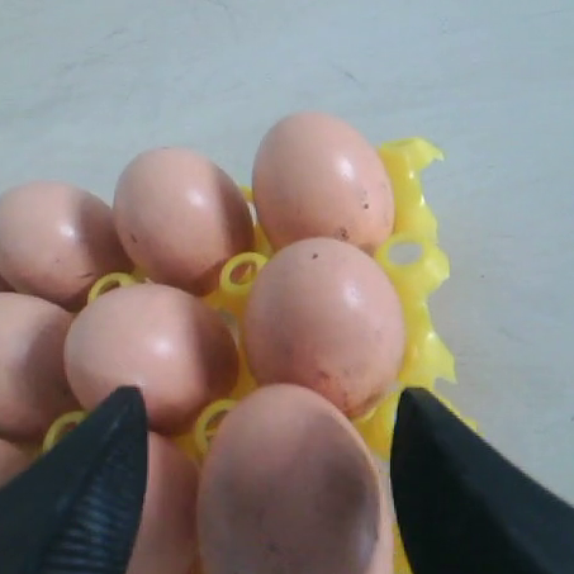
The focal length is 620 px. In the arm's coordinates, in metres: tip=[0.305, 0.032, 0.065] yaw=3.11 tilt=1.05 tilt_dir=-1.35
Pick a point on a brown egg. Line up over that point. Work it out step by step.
Brown egg: at (289, 507)
Where the gripper would land: (282, 438)
Offset right in the image: about 0.001 m
Offset up in the image: about -0.013 m
Image right, in the arm's axes = (cos(yaw), sin(yaw)) = (cos(3.11), sin(3.11)) = (-1.000, 0.032)
Image up, in the arm's axes = (-sin(yaw), cos(yaw)) = (-0.032, -1.000)
Move = offset right * image right + offset up * image up = 0.001 * (-1.000, 0.032) + (-0.013) * (-0.032, -1.000) = (-0.001, 0.013) m
Target = tip + move = (0.305, 0.032) + (-0.001, 0.013) = (0.304, 0.045) m
Length of the move = sqrt((-0.001)^2 + 0.013^2) = 0.013 m
Lined up already (within 0.02 m)? 0.013 < 0.02, so yes
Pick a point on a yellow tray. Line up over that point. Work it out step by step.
Yellow tray: at (417, 259)
Where the gripper would land: (282, 438)
Offset right in the image: about 0.028 m
Offset up in the image: about 0.061 m
Image right, in the arm's axes = (cos(yaw), sin(yaw)) = (cos(3.11), sin(3.11)) = (-1.000, 0.032)
Image up, in the arm's axes = (-sin(yaw), cos(yaw)) = (-0.032, -1.000)
Move = offset right * image right + offset up * image up = 0.028 * (-1.000, 0.032) + 0.061 * (-0.032, -1.000) = (-0.030, -0.060) m
Target = tip + move = (0.305, 0.032) + (-0.030, -0.060) = (0.275, -0.028) m
Length of the move = sqrt((-0.030)^2 + (-0.060)^2) = 0.067 m
Lined up already (within 0.02 m)? 0.067 >= 0.02, so no
